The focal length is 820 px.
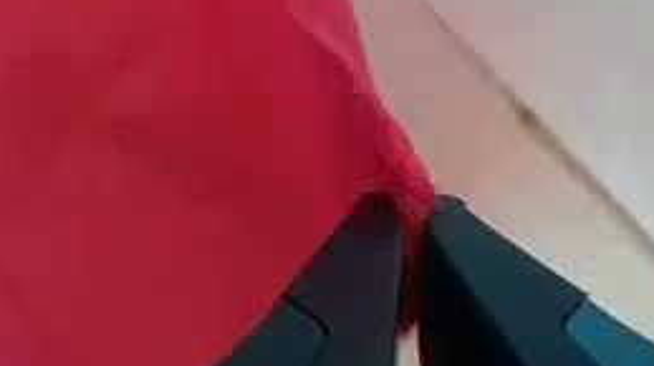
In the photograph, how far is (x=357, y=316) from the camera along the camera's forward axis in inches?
2.86

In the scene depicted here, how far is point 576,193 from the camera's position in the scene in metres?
0.20

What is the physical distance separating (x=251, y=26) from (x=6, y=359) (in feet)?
0.44

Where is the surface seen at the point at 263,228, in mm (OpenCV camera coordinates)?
(-18, 12, 233)

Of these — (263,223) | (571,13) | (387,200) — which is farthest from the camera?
(263,223)

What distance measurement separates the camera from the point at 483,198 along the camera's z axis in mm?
206

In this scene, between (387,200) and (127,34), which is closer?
(387,200)

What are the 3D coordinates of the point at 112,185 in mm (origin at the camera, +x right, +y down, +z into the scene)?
(-64, 0, 249)

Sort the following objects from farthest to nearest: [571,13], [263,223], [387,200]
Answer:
[263,223]
[571,13]
[387,200]

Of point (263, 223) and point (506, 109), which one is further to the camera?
point (263, 223)

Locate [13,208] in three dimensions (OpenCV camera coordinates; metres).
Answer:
(-0.098, 0.007, 0.262)

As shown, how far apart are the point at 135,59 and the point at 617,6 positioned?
13.5 cm

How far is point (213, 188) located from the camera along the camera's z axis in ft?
0.78

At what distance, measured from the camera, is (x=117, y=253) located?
0.822ft

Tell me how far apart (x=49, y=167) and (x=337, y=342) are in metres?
0.21

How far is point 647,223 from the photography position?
0.631 ft

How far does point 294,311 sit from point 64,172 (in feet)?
0.64

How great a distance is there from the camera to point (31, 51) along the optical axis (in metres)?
0.25

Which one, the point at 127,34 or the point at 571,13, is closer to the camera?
the point at 571,13

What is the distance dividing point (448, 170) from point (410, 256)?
11.9cm

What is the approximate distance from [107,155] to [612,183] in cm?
14.4

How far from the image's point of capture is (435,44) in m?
0.20

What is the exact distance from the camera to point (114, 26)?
0.24 m
